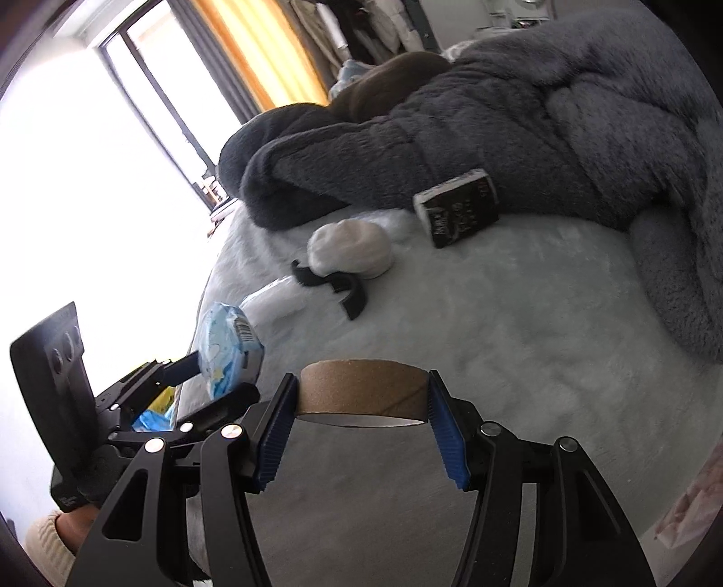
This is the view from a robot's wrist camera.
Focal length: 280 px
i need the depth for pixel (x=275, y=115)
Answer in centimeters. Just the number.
35.7
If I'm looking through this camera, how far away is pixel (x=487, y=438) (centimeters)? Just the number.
6.9
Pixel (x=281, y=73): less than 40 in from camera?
No.
